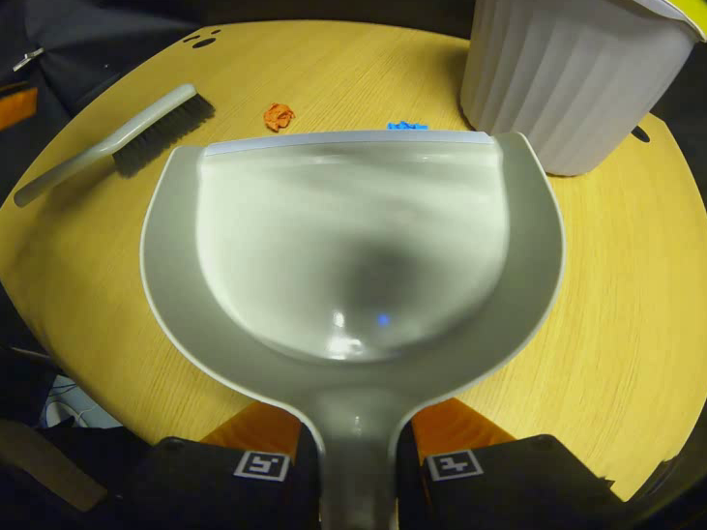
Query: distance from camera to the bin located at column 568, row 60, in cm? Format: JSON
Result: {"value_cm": 13}
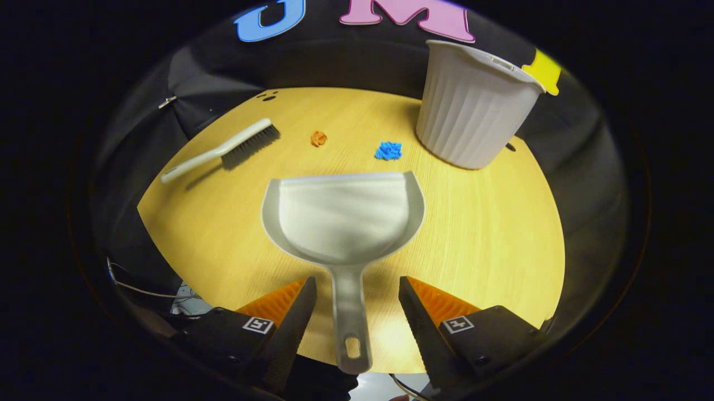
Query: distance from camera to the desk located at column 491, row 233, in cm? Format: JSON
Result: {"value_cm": 23}
